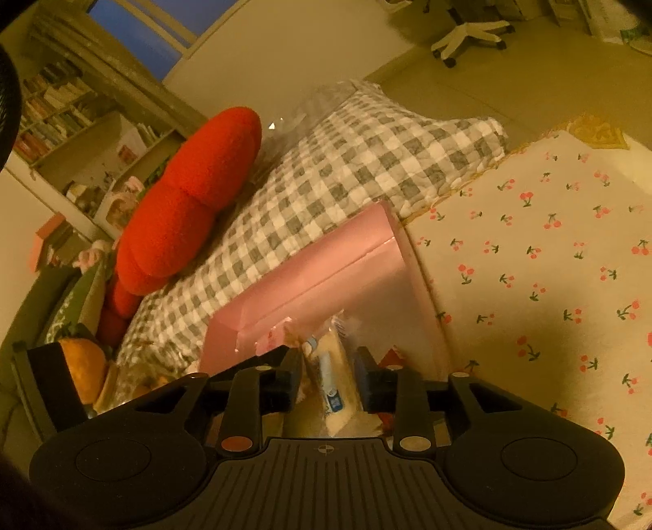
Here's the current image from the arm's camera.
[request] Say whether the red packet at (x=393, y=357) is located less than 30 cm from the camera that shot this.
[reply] Yes.
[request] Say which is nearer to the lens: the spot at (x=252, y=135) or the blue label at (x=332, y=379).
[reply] The blue label at (x=332, y=379).
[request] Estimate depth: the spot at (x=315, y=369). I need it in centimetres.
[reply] Around 22 cm.
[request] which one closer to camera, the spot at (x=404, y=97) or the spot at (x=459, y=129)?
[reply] The spot at (x=459, y=129).
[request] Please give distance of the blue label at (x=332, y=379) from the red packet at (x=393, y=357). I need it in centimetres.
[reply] Around 4 cm.
